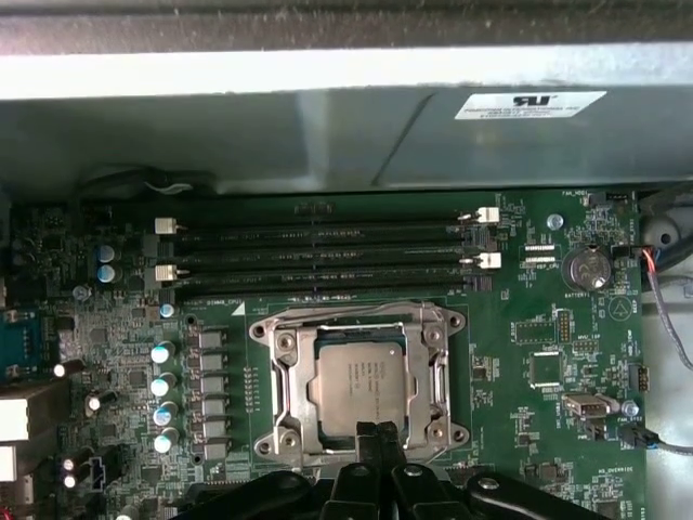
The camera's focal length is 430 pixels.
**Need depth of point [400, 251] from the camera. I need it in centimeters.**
Roughly 20.4 centimeters from the viewpoint.

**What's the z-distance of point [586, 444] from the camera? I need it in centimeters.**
21.2 centimeters from the camera.

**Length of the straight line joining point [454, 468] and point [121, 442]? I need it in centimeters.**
Approximately 16.0 centimeters.

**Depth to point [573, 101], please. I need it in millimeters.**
98 millimeters from the camera.

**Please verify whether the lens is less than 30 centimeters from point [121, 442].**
Yes.

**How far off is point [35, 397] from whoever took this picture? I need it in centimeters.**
It's roughly 17.6 centimeters from the lens.

